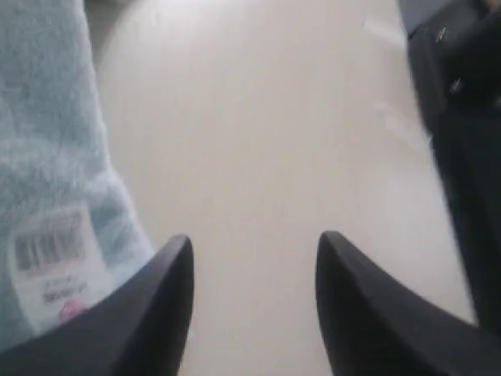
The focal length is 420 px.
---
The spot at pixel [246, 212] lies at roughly 22.5 cm from the camera.
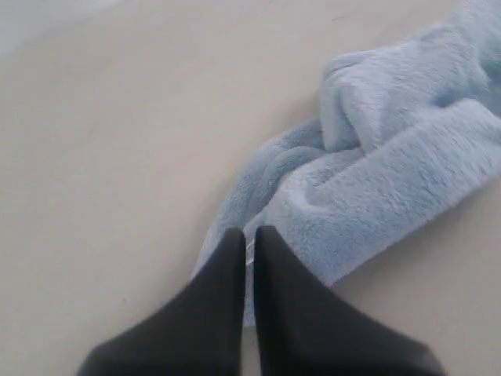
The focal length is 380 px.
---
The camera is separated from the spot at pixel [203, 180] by 32.1 cm.
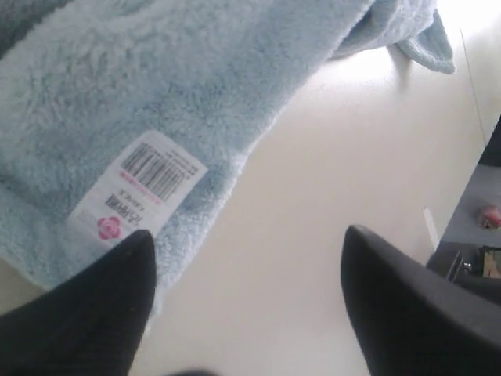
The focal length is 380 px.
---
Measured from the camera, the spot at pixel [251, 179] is 24.4 cm away.
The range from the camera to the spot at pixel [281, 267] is 25.6 cm.
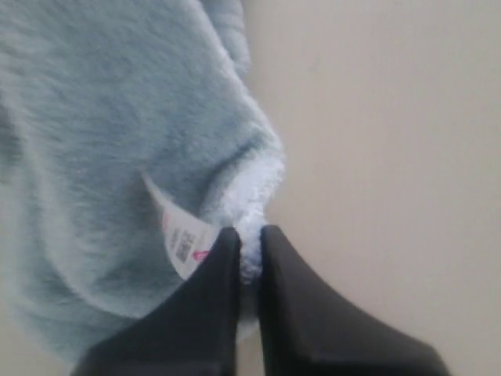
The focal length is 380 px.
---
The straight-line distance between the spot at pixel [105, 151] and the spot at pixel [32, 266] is 6.3 cm.
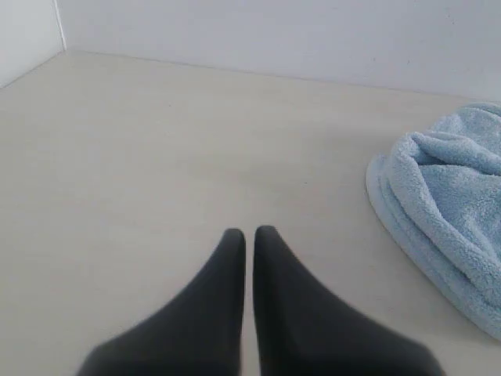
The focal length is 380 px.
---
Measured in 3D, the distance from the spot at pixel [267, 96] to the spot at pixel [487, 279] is 40.4 cm.
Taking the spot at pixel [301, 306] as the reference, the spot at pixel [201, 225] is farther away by 29.5 cm.
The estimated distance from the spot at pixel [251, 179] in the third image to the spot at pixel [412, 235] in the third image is 24.0 cm.
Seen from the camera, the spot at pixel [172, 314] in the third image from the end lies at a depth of 19.3 cm.
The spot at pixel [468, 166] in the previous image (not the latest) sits 17.2 cm from the camera.
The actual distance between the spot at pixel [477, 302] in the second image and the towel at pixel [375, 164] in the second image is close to 11.7 cm.
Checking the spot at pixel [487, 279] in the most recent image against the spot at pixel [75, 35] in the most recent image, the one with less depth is the spot at pixel [487, 279] in the most recent image.
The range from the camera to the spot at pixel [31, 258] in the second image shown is 29.7 cm.
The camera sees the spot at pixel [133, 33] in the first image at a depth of 24.6 cm.
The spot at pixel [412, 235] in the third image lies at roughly 40.4 cm from the camera.
